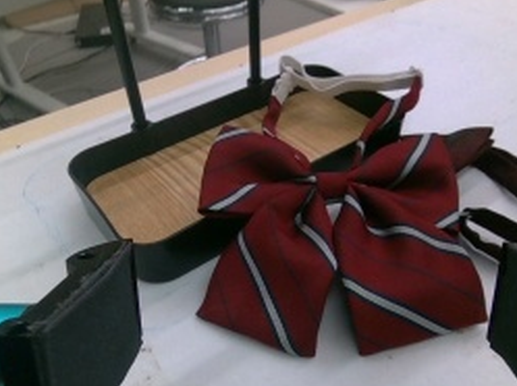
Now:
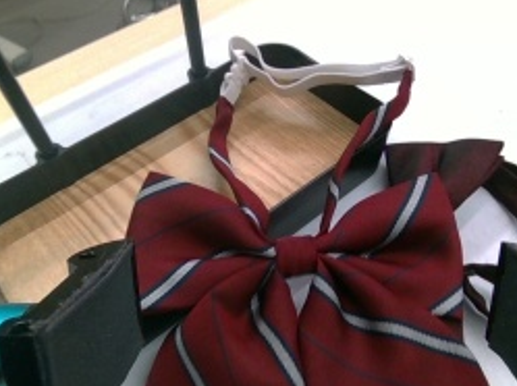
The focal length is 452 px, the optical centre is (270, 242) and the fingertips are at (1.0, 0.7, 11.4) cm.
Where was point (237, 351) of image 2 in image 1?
[287, 242]
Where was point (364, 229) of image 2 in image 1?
[383, 167]
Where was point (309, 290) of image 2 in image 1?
[341, 206]
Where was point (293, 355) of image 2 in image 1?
[330, 246]
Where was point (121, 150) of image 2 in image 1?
[192, 133]
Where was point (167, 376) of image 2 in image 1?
[229, 267]
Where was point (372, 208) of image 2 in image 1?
[389, 153]
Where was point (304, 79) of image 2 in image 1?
[336, 84]
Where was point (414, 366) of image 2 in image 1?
[422, 256]
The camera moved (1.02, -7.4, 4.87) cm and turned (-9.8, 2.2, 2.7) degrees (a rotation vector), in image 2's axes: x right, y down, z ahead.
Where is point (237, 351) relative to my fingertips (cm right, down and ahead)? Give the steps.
In image 1: (287, 242)
Lens distortion: small
With the camera's turn undone = (287, 242) rotated by (9.8, -2.2, -2.7) degrees = (268, 164)
Shift in y = 164 - 351 = -187 px
Pixels from centre = 164 - 242 = -78 px
Depth = (focal length * move down - pixels from centre * move ahead) / shift = (452 * (-7.4) - (-78) * 4.87) / (-187) = (-3344.8 - (-379.86)) / (-187) = -2964.94 / (-187) = 15.9 cm
Right of the camera = (x - centre x) * depth / focal length = (237 - 270) * 15.9 / 452 = -1.2 cm
Down from the camera = (y - centre y) * depth / focal length = (351 - 242) * 15.9 / 452 = 3.8 cm
Offset = (right, down, depth) - fingertips = (-1.2, 3.8, 15.9) - (1.0, 0.7, 11.4) = (-2.2, 3.1, 4.5) cm
If I closed now, would that point be between the fingertips? no
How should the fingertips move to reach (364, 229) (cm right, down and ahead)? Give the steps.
In image 1: (383, 167)
Lens distortion: small
With the camera's turn undone = (383, 167) rotated by (9.8, -2.2, -2.7) degrees = (364, 80)
Shift in y = 80 - 229 = -149 px
Pixels from centre = 80 - 242 = -162 px
Depth = (focal length * move down - pixels from centre * move ahead) / shift = (452 * (-7.4) - (-162) * 4.87) / (-149) = (-3344.8 - (-788.94)) / (-149) = -2555.86 / (-149) = 17.2 cm
Right of the camera = (x - centre x) * depth / focal length = (364 - 270) * 17.2 / 452 = 3.6 cm
Down from the camera = (y - centre y) * depth / focal length = (229 - 242) * 17.2 / 452 = -0.5 cm
Offset = (right, down, depth) - fingertips = (3.6, -0.5, 17.2) - (1.0, 0.7, 11.4) = (2.6, -1.2, 5.8) cm
If I closed now, would that point be between the fingertips? no
